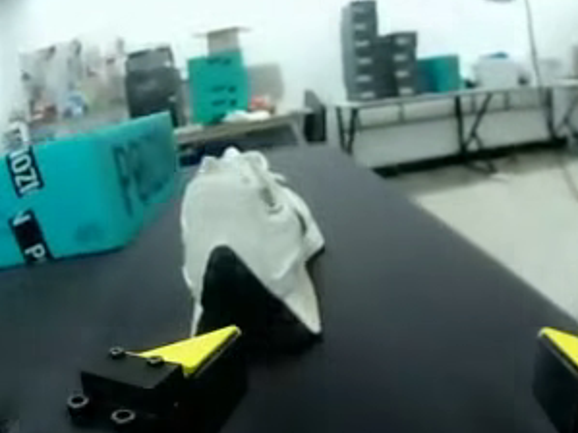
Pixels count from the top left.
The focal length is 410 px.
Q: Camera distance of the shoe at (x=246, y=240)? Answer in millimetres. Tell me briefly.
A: In camera coordinates, the shoe at (x=246, y=240) has a depth of 246 mm.
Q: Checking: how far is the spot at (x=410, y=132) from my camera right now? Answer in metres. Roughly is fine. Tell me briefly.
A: From the lens, the spot at (x=410, y=132) is about 3.38 m away.
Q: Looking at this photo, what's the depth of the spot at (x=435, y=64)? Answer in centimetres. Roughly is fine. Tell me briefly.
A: From the lens, the spot at (x=435, y=64) is about 278 cm away.
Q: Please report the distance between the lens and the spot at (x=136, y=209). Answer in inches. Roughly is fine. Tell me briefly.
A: The spot at (x=136, y=209) appears at a camera distance of 24 in.
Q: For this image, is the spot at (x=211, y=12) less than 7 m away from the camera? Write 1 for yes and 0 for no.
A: 1
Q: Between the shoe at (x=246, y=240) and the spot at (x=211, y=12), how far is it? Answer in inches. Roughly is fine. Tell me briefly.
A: The straight-line distance between the spot at (x=211, y=12) and the shoe at (x=246, y=240) is 130 in.
